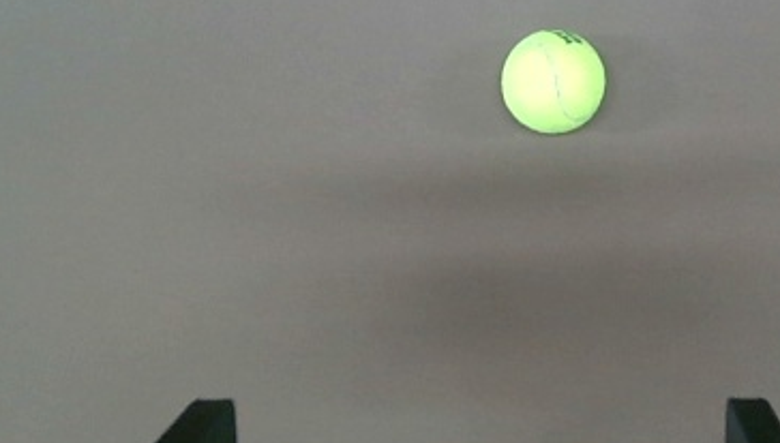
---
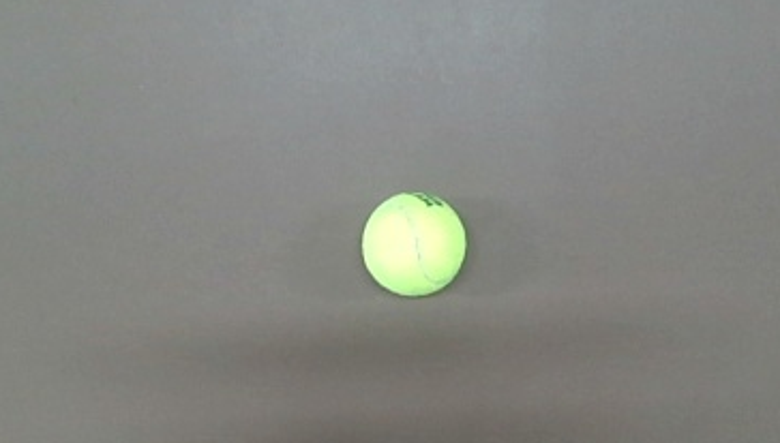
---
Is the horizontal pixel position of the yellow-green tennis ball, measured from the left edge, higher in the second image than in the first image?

no

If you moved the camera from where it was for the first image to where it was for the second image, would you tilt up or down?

up

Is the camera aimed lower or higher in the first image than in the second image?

lower

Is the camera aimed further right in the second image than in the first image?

yes

